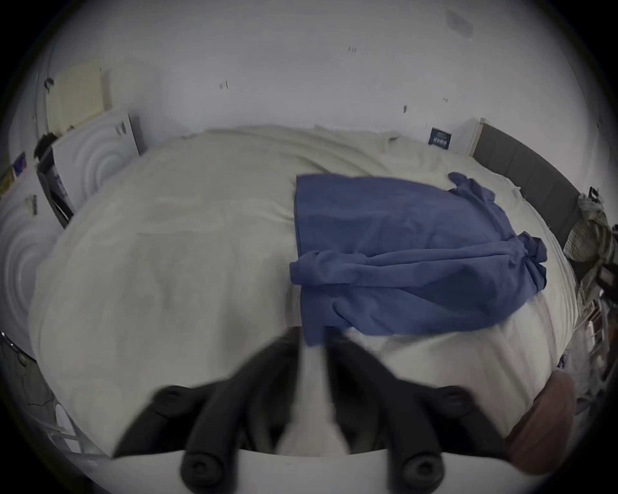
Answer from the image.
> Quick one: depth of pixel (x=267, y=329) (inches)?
6.1
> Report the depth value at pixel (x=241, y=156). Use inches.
16.5
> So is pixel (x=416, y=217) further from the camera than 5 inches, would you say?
Yep.
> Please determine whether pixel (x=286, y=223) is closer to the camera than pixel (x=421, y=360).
Nope.
